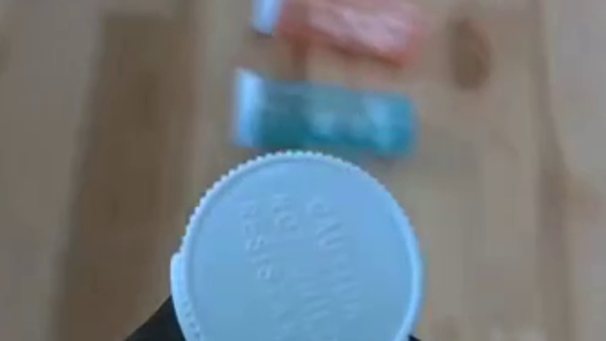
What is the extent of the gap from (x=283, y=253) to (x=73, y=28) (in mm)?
204

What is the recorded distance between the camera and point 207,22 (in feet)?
0.801

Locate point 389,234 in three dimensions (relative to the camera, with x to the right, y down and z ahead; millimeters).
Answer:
(10, 8, 70)

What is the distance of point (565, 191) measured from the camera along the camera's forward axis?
0.236 metres

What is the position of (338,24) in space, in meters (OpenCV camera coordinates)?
(0.013, -0.058, 0.244)

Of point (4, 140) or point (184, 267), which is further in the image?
point (4, 140)

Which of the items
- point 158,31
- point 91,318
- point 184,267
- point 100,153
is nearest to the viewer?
point 184,267

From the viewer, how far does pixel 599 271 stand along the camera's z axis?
0.743 ft

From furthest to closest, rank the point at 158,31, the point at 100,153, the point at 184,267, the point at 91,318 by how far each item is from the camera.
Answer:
the point at 158,31 > the point at 100,153 > the point at 91,318 > the point at 184,267

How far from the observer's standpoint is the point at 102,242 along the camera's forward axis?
206 millimetres

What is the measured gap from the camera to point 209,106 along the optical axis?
0.757 ft

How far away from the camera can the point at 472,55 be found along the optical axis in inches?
9.96

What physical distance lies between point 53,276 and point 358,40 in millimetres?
149

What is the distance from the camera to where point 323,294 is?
0.220 ft

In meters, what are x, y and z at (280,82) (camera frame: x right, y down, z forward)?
(-0.009, -0.032, 0.217)

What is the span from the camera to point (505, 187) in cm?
23.4

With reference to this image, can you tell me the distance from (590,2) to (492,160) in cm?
8.6

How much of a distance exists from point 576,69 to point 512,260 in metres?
0.086

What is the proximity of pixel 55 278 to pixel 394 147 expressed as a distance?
13.3 centimetres

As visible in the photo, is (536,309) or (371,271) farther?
(536,309)

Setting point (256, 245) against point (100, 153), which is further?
point (100, 153)

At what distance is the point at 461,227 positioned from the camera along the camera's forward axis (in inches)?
8.89

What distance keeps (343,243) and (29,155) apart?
0.183m
